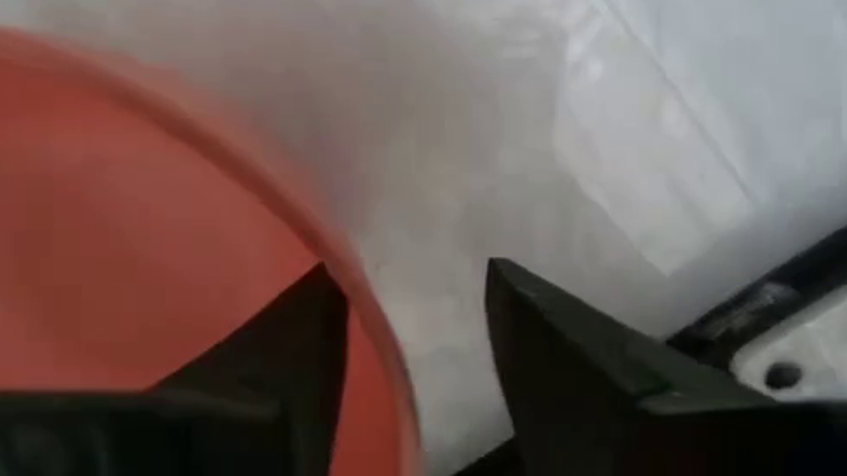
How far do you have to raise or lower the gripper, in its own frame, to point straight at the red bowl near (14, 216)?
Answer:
Up: 0.3 cm.
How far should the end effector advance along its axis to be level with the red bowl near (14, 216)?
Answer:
Approx. 2.5 cm.
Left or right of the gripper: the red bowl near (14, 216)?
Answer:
Left.
